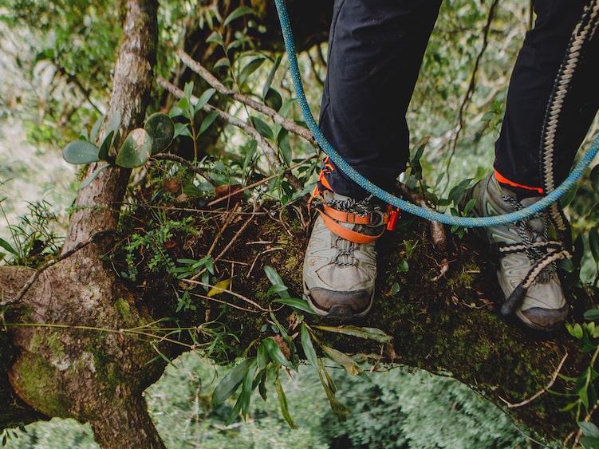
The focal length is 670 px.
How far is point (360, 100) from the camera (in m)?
0.890
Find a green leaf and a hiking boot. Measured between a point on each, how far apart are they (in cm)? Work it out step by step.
Green leaf: pixel (359, 332), depth ~ 97.5 cm
Hiking boot: pixel (523, 257), depth ~ 101.8 cm
Offset in the image plane ~ 27.7 cm
Depth offset = 101.8 - 97.5 = 4.3 cm
Total distance = sqrt(offset in the image plane**2 + depth offset**2) = sqrt(27.7**2 + 4.3**2) = 28.0 cm
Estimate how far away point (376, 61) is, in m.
0.862
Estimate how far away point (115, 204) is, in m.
1.030
